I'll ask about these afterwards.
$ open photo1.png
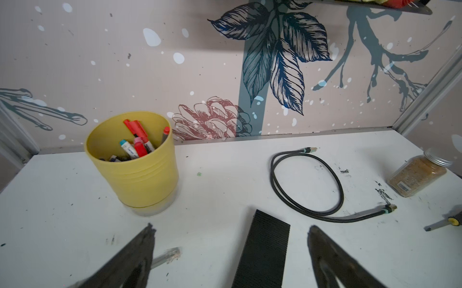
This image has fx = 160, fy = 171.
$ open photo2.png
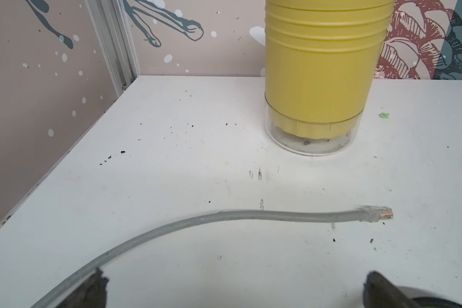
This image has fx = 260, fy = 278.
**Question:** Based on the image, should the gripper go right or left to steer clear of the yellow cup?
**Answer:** left

